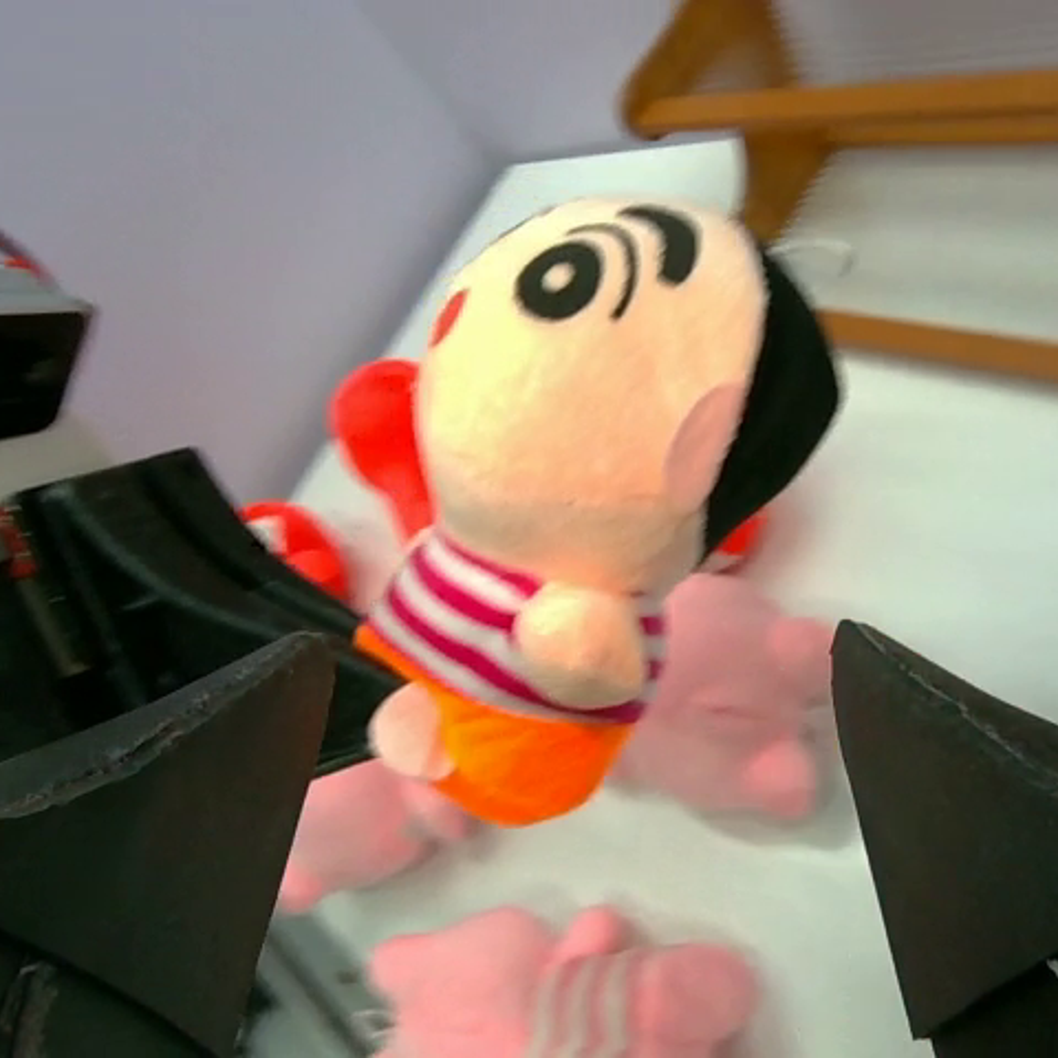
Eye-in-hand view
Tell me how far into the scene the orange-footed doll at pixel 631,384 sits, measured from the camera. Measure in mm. Approximately 186 millimetres.
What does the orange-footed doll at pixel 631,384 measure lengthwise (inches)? around 6.2 inches
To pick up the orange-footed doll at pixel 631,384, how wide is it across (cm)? About 7.8 centimetres, judging by the image.
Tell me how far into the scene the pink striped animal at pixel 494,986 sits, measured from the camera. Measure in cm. That's 39.9 centimetres.
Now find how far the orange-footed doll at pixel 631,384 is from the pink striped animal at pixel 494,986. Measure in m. About 0.326 metres, straight-line.
